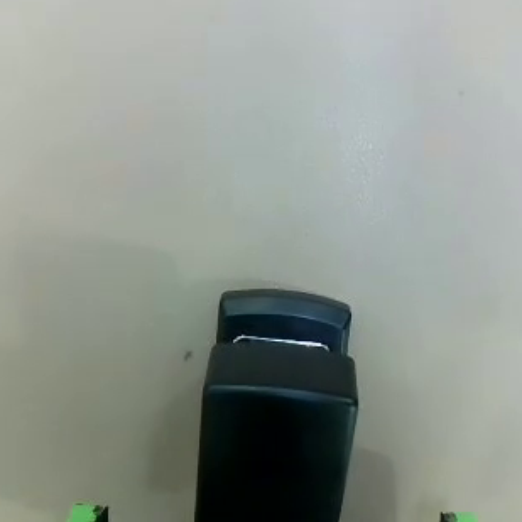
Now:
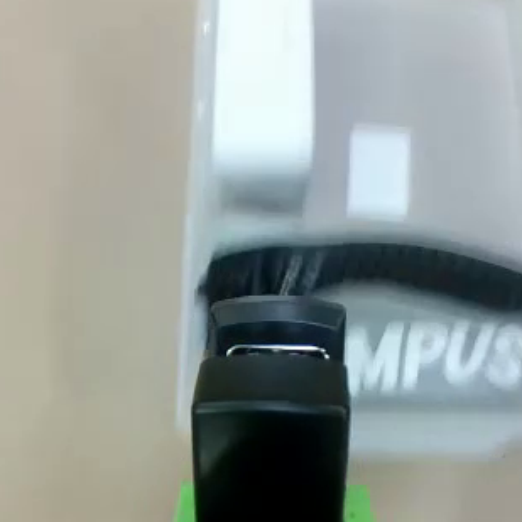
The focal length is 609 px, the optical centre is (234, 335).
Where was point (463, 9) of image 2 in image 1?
out of view
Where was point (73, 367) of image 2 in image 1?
out of view
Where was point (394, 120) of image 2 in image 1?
out of view
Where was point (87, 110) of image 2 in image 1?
out of view
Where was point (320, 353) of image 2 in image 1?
on the gripper
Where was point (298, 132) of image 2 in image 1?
out of view
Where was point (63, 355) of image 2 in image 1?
out of view
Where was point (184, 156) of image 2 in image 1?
out of view
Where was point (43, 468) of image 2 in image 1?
out of view
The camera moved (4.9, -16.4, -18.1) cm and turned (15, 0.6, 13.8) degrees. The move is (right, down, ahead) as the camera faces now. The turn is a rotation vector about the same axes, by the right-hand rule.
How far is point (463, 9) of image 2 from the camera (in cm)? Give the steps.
Same point in image 1: out of view, so can't triangulate
Estimated depth ≈ 35.1 cm
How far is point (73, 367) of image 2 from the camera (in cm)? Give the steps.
Same point in image 1: out of view, so can't triangulate
Estimated depth ≈ 34.8 cm
